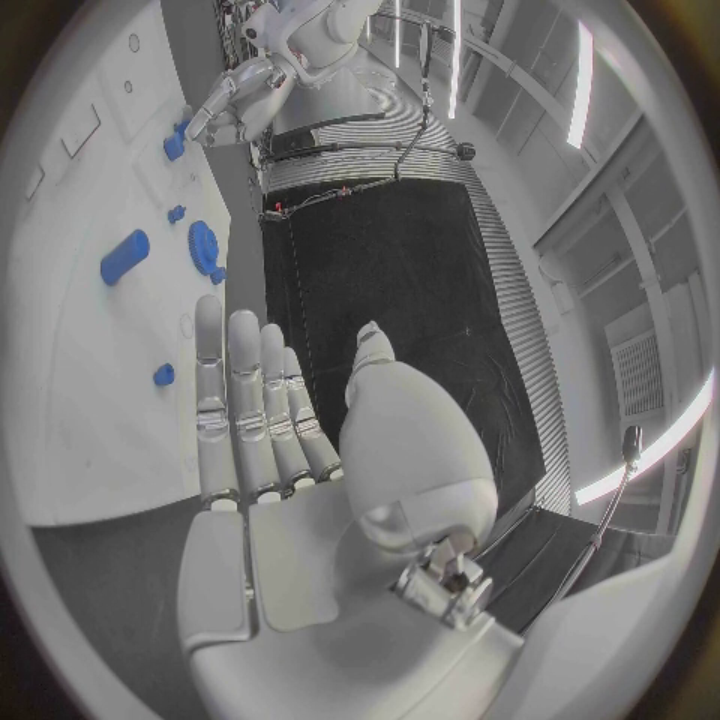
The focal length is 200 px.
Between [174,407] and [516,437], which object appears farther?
[516,437]

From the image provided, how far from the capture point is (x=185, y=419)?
0.525ft

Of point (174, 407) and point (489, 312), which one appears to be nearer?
point (174, 407)

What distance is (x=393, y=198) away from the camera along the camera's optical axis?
1110 millimetres

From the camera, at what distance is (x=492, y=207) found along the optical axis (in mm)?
1384

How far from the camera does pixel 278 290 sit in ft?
3.26

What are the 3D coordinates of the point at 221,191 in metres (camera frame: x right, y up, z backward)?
(-0.262, 0.268, -0.298)

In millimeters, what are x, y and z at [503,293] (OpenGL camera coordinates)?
(1081, 385, -1201)

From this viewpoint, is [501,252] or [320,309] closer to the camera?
[320,309]

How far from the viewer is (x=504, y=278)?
1.23 meters

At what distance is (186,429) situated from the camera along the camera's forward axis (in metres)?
0.16

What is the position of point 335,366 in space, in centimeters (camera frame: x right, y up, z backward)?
(-9.0, -2.7, -99.1)

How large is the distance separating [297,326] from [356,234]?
20.68 inches

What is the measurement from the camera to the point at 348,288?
102.9cm

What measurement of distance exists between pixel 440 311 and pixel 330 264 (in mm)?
635

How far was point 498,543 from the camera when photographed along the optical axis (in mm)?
843

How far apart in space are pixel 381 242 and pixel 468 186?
1135mm

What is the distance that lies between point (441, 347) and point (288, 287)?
0.85m

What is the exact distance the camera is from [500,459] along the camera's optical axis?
0.94 m

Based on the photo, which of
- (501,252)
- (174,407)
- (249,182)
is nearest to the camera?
(174,407)

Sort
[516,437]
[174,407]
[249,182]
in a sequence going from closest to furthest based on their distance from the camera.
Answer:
[174,407] → [249,182] → [516,437]

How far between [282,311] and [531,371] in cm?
167.8

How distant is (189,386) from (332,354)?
823 mm
